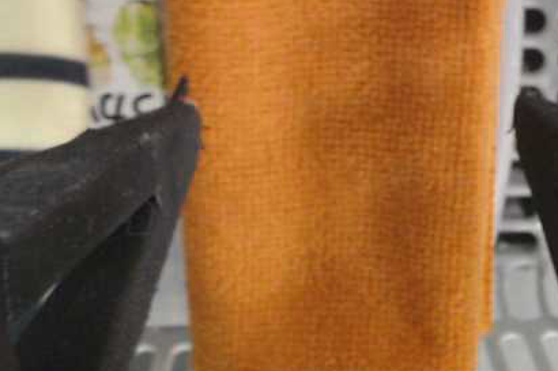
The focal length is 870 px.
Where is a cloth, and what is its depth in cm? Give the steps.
Pixel: (338, 71)
Edges: (169, 68), (500, 68)
Size in pixels = 500 - 169 = 331 px
Physical size ≈ 6.8 cm
Distance = focal length * physical size / size in pixels = 870 * 6.8 / 331 = 17.9 cm
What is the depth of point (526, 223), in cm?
25.5
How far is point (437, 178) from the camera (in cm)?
18.2
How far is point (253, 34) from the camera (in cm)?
17.6
